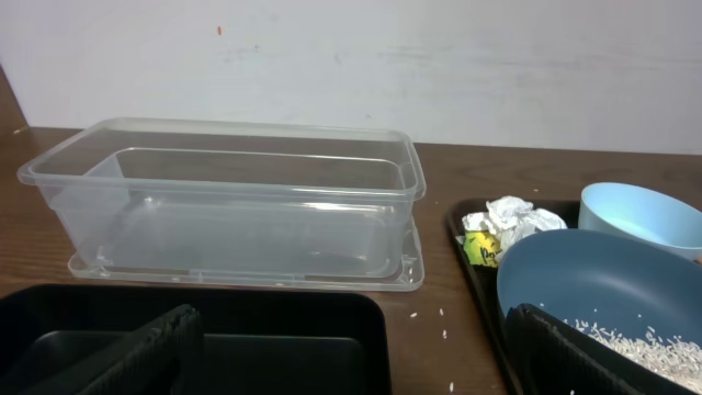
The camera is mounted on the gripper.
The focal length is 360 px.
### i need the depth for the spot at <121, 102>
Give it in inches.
22.8 in

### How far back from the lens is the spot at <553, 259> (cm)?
32.1 cm

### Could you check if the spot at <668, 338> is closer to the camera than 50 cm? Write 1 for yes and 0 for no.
1

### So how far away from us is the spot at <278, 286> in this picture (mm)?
320 mm

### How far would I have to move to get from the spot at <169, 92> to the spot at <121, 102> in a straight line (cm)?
8.5 cm

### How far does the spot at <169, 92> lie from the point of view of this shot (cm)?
57.2 cm

